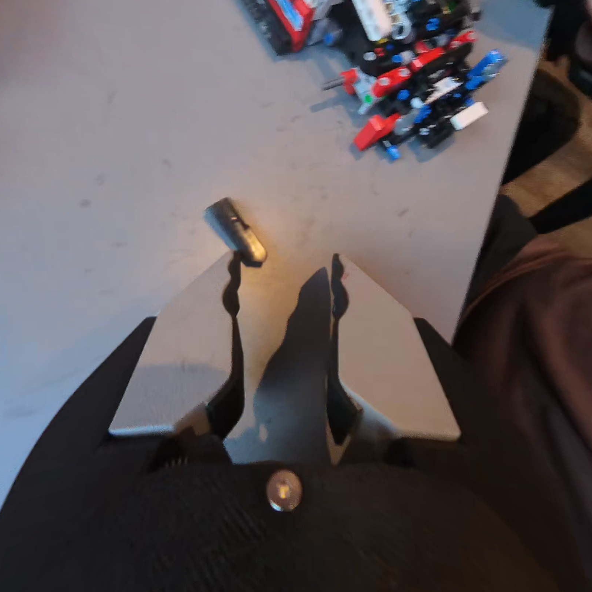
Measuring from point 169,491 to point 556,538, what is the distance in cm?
6.3

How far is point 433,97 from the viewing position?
17.6 centimetres

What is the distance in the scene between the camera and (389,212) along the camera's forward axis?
18.2cm

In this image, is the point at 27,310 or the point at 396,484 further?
the point at 27,310

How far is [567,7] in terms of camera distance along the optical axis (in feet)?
0.816

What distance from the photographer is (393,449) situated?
66 millimetres

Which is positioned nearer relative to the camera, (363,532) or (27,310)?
(363,532)

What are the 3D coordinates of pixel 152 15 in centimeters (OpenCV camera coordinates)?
(-7.9, -15.5, 15.4)

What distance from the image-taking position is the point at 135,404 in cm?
6.8

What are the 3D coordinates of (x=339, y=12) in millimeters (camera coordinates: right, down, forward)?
(25, -168, 168)

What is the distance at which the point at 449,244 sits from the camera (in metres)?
0.192

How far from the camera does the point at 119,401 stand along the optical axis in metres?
0.068

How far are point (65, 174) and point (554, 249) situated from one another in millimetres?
425

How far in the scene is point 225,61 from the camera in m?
0.163

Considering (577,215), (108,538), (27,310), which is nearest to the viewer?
(108,538)

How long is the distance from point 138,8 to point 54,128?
0.275ft

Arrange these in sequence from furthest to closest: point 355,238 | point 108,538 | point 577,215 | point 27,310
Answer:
point 577,215
point 355,238
point 27,310
point 108,538

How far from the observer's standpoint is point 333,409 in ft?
0.257

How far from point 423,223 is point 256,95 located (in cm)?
12.7

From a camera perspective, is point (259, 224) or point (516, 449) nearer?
point (516, 449)

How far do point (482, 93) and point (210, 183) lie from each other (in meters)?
0.213

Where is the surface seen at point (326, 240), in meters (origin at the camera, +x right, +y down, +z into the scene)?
(0.017, -0.032, 0.169)

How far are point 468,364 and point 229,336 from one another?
0.233 meters
